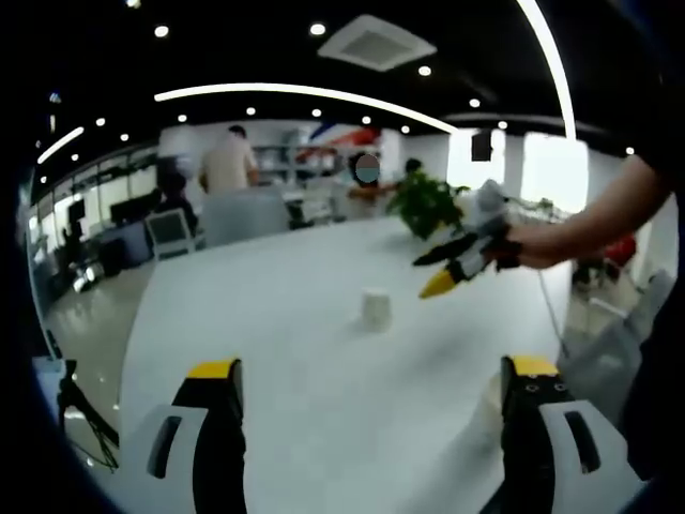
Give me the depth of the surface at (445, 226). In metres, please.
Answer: 0.831 m.
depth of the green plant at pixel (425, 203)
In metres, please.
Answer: 0.762 m.
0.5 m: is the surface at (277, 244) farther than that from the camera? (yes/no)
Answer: Yes.
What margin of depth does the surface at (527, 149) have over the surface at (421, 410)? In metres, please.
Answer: 3.528 m.
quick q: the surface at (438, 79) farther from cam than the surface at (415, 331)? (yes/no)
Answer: Yes.
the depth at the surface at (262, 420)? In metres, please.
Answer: 0.235 m.
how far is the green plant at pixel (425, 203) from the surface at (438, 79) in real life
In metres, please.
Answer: 3.722 m.
